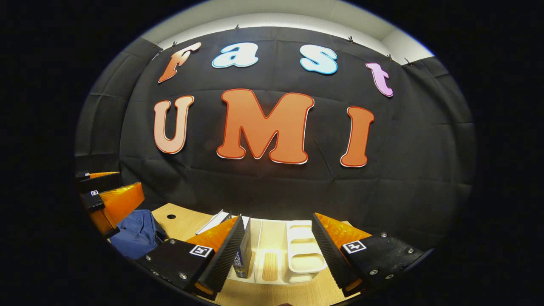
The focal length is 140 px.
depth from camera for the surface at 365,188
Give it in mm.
Somewhere near 558 mm.
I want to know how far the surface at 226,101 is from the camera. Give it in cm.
Around 46.4 cm.
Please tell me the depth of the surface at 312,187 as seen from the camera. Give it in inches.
Looks like 21.6 in.
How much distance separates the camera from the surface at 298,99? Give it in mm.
About 473 mm from the camera.
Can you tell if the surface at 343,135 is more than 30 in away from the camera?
Nope.
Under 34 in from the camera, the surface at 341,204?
Yep.
